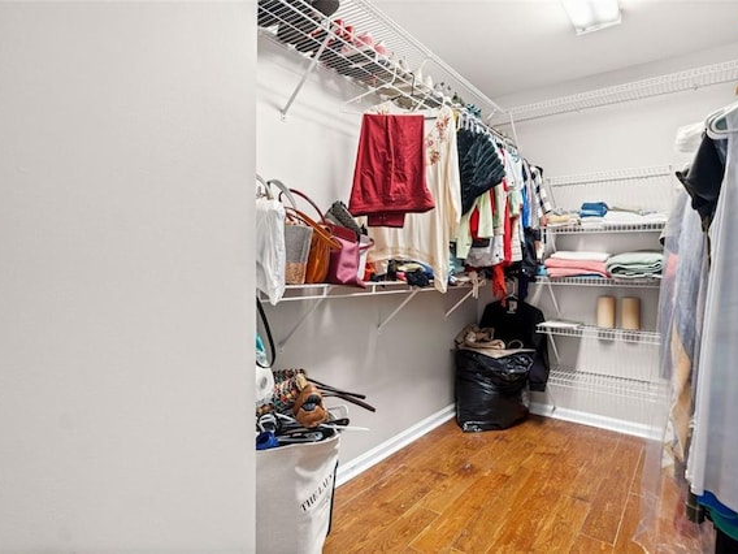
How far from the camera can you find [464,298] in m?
2.84

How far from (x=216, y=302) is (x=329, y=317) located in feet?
4.49

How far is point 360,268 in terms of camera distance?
1654mm

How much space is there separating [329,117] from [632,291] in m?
2.29

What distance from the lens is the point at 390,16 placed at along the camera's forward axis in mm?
2254

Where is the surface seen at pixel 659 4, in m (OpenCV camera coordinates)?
(1.49, -1.40, 2.09)

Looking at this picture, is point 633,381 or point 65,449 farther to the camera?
point 633,381

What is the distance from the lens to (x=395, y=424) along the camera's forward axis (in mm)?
2471

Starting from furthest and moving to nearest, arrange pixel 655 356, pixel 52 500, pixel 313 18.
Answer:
pixel 655 356 → pixel 313 18 → pixel 52 500

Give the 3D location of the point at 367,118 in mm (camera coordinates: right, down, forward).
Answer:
(-8, -709, 1856)

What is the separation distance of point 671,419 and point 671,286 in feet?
1.87

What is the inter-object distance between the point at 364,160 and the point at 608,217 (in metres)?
1.78

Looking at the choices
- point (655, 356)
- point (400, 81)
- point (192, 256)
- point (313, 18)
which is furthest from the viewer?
point (655, 356)

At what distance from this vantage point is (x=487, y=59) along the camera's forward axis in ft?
8.81

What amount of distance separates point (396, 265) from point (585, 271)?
1391 millimetres

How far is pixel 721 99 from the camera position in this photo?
2488mm

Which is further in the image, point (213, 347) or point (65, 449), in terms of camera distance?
point (213, 347)

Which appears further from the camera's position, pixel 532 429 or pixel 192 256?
pixel 532 429

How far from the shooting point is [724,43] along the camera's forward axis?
8.05 ft

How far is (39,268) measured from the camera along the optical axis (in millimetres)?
478

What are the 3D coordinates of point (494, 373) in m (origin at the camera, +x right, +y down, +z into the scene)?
(0.83, 0.64, 2.70)

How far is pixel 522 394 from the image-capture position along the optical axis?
2958 mm

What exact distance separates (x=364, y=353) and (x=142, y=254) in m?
1.75
